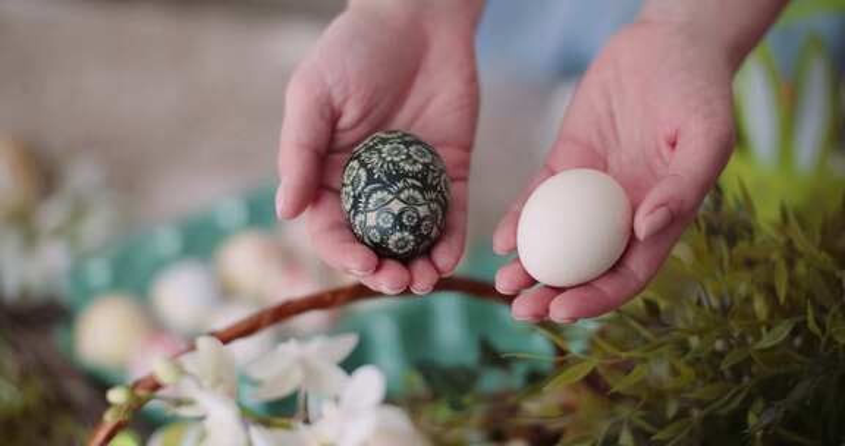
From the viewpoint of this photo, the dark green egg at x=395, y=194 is 525 millimetres away.
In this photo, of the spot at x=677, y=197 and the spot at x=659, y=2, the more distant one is the spot at x=659, y=2.
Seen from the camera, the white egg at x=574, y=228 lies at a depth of 503 millimetres.
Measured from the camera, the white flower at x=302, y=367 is 443 millimetres away.
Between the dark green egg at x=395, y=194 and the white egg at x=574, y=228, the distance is 77 millimetres.
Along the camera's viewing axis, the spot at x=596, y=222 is 501 millimetres out.
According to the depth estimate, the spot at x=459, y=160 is 589 millimetres from the camera.
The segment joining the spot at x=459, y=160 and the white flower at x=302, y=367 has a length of 176 millimetres.
